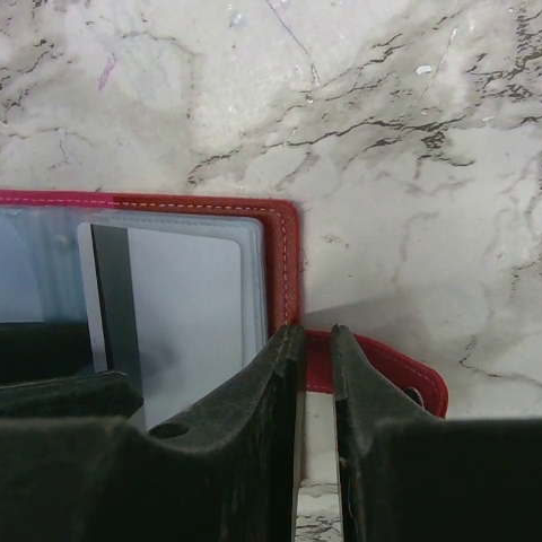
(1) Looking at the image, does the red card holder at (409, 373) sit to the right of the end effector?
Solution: yes
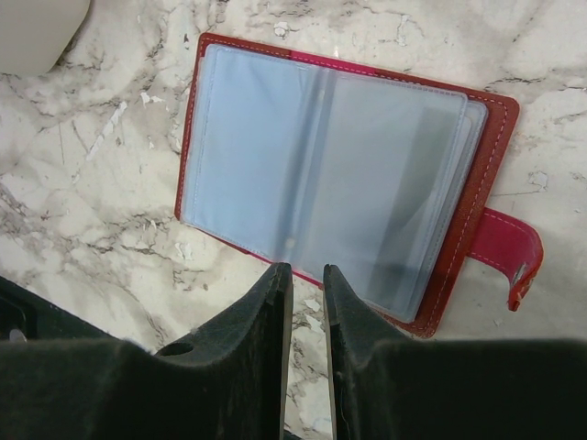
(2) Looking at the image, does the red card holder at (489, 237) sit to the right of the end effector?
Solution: yes
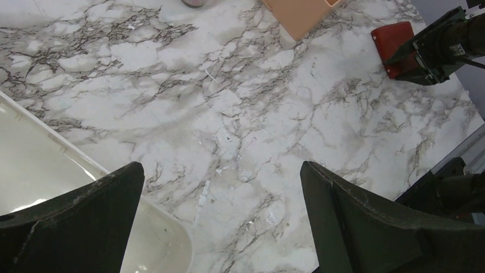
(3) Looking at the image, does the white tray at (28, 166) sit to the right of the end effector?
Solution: no
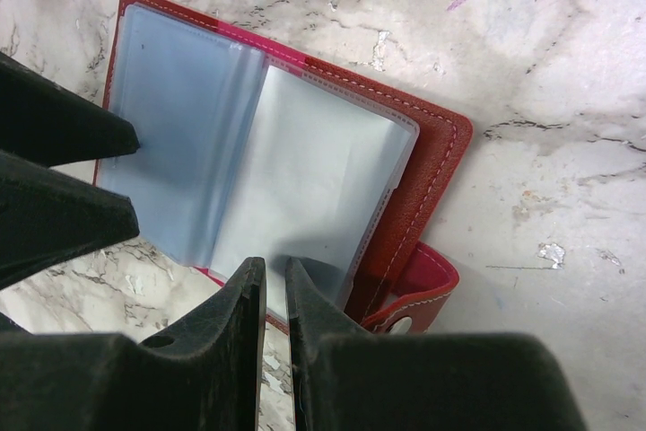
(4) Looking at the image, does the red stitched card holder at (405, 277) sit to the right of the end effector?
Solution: yes
